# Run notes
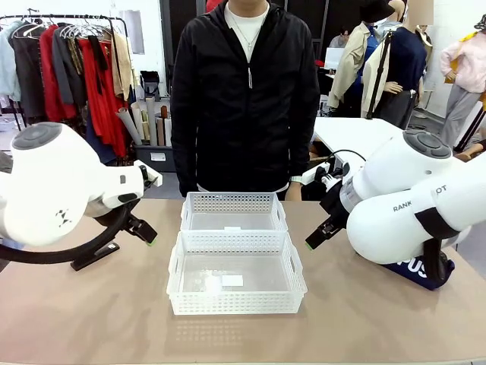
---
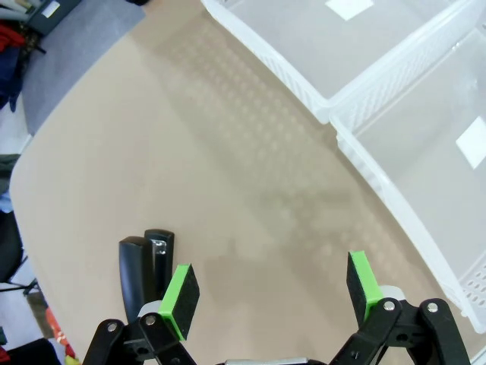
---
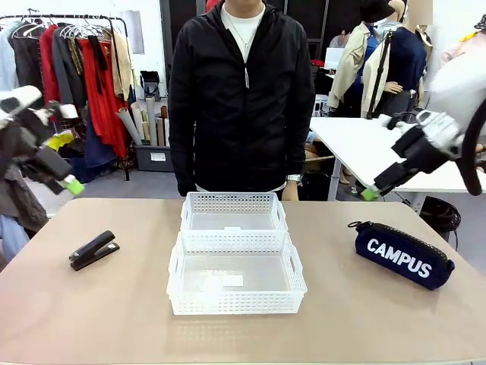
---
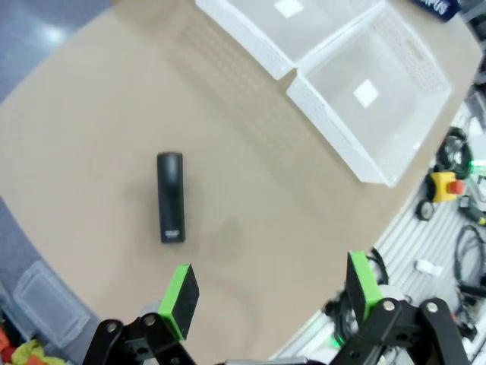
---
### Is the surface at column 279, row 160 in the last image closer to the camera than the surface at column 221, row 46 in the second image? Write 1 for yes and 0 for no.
0

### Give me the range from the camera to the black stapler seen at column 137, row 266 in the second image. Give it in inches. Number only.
8.7

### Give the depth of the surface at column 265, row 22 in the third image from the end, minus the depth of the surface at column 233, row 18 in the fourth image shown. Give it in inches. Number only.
-2.2

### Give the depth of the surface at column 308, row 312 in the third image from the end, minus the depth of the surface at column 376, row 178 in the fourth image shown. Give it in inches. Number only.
-5.4

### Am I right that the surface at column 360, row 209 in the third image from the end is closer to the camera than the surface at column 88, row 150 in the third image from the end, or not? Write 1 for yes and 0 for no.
1

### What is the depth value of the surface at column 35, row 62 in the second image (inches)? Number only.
70.3

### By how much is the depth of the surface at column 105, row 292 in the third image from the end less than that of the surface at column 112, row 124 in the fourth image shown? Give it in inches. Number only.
2.3

